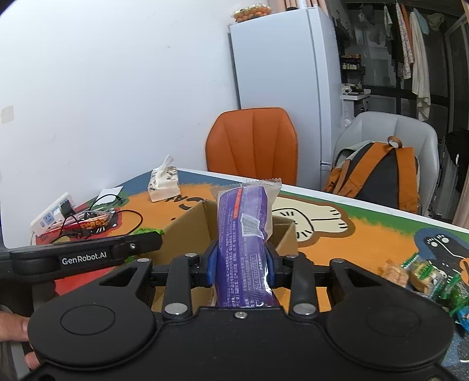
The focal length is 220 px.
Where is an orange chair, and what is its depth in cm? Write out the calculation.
Pixel: (254, 143)
Edge pixels: (208, 133), (298, 148)
Apparent size = √((298 - 208)² + (148 - 133)²) = 91 px
Actual size ≈ 46.0 cm
Depth = focal length · actual size / apparent size = 220 · 46.0 / 91 = 111.2 cm
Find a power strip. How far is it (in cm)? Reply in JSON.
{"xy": [52, 217], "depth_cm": 50.3}
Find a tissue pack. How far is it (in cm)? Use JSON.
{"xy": [162, 183], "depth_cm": 57.8}
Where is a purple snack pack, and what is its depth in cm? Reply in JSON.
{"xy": [245, 231], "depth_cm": 12.0}
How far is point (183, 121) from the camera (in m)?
0.976
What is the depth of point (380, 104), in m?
2.357
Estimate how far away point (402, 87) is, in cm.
204.3
